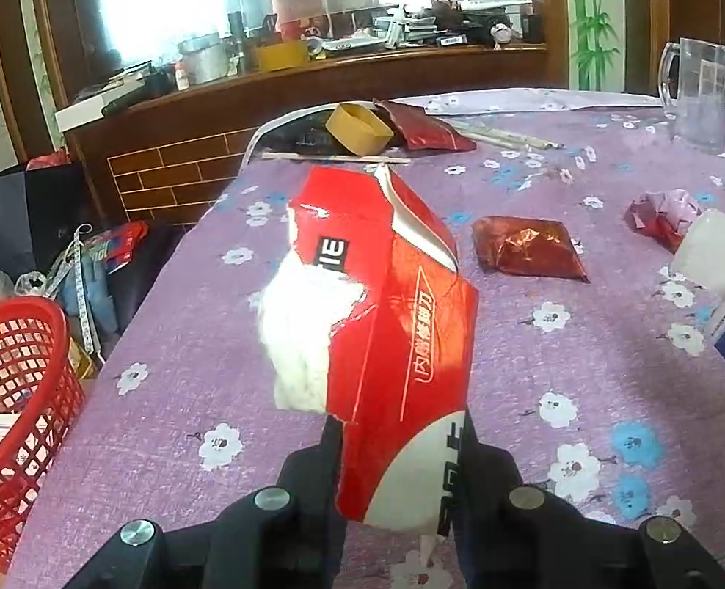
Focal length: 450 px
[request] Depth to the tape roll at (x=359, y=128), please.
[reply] 47.2 cm.
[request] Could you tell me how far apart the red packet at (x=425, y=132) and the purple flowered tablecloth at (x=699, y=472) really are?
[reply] 44.2 cm.
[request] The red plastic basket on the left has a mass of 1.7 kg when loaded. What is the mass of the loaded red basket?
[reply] The loaded red basket has a mass of 1.7 kg.
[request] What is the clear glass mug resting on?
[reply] The purple cloth
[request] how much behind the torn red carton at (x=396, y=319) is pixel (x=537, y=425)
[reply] 9.4 cm.
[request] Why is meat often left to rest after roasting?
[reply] Resting lets the juices settle back through the meat, so less runs out when it is cut.
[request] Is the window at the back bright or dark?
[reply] Bright
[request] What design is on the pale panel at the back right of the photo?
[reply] Green bamboo
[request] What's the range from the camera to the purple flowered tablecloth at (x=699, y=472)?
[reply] 14.1 cm.
